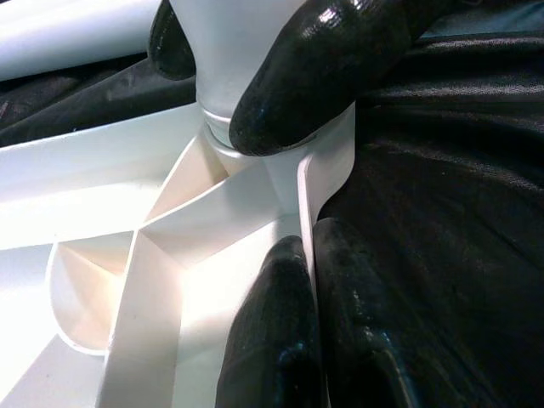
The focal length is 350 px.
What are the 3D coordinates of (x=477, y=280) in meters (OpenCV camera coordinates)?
(0.058, 0.022, 0.098)

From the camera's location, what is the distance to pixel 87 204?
0.624ft

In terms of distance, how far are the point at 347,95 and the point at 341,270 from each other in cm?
4.0

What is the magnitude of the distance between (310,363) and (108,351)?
0.069 metres

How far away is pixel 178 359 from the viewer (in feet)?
0.407

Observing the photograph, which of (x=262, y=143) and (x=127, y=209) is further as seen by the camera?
(x=127, y=209)

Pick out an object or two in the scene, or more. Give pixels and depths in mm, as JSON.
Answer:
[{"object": "thin rim wall", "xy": [327, 170], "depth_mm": 123}]

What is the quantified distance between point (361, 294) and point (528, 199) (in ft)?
0.258

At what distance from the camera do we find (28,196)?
0.652ft

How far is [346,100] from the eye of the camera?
8.2 cm

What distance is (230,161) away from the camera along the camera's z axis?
123 millimetres

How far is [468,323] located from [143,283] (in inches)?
4.03

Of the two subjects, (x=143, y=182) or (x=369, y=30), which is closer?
(x=369, y=30)

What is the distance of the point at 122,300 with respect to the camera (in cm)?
10.8

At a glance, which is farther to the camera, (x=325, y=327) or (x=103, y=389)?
(x=103, y=389)

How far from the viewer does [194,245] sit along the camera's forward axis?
0.458 feet

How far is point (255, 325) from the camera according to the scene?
0.061m

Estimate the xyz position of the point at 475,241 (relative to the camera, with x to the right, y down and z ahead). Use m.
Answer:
(0.060, 0.012, 0.104)
